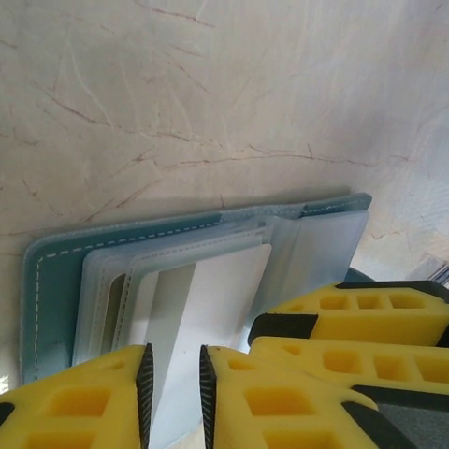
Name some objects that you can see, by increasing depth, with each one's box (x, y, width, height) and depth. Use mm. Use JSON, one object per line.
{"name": "white plastic card", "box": [128, 244, 143, 203], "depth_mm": 112}
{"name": "teal leather card wallet", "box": [20, 194, 351, 190], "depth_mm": 142}

